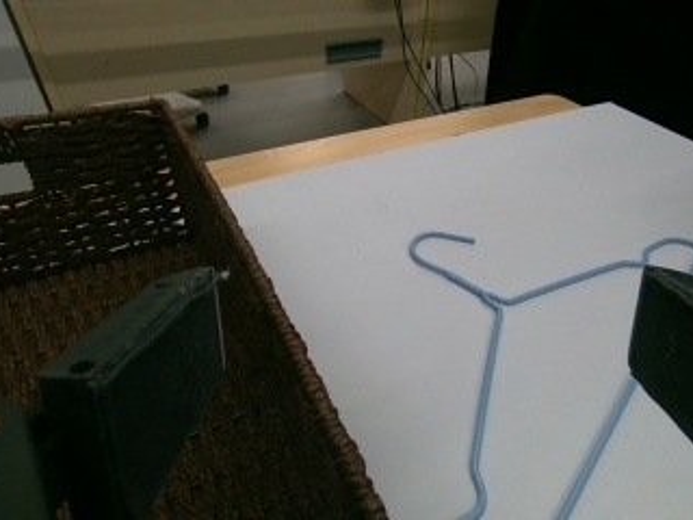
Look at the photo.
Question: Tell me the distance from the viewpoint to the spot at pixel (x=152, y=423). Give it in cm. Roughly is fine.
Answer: I'd say 7 cm.

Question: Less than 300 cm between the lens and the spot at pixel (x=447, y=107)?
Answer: Yep.

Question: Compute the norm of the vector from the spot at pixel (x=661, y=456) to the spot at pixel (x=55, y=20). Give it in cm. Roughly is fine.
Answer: It's about 143 cm.

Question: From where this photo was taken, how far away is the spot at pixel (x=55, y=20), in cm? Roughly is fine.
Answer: The depth is 116 cm.

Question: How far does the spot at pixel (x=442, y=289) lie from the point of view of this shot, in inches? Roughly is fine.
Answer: About 14 in from the camera.

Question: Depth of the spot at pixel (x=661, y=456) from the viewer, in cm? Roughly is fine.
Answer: Depth: 26 cm.

